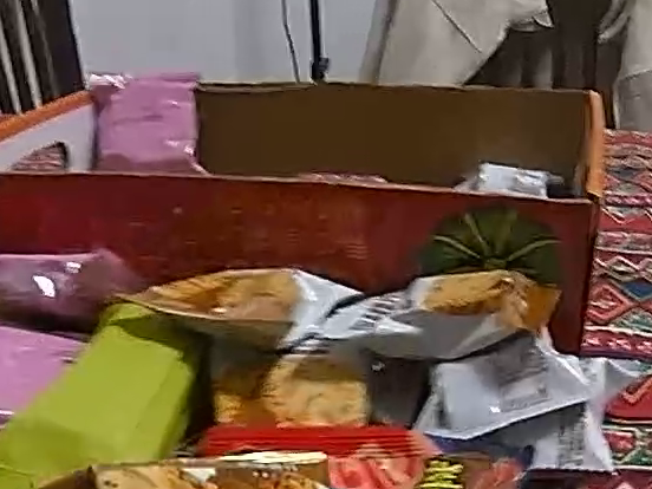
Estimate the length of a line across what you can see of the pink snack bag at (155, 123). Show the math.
Actual span ≈ 6.6 cm
Opposite edges: (96, 126), (196, 122)
Span in pixels = √((196 - 96)² + (126 - 122)²) = 100 px
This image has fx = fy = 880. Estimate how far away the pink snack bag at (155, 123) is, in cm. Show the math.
Distance from the camera = focal length × actual span / span in pixels = 880 × 6.6 / 100 = 58.1 cm
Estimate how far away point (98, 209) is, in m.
0.382
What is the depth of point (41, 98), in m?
1.315
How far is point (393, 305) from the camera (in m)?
0.301
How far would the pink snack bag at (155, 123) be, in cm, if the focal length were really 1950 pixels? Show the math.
Distance from the camera = focal length × actual span / span in pixels = 1950 × 6.6 / 100 = 128.7 cm
